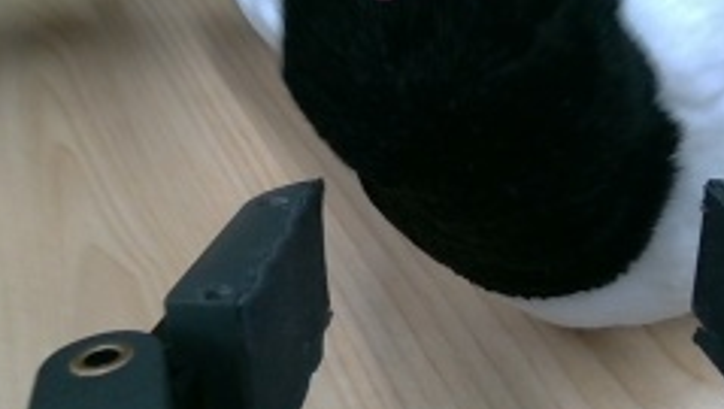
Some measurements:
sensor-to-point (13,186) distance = 0.268 m.
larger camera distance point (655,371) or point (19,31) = Point (19,31).
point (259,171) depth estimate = 0.239 m.
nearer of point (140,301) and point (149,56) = Point (140,301).
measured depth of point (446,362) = 0.178 m.
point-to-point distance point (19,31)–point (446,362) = 0.272 m.
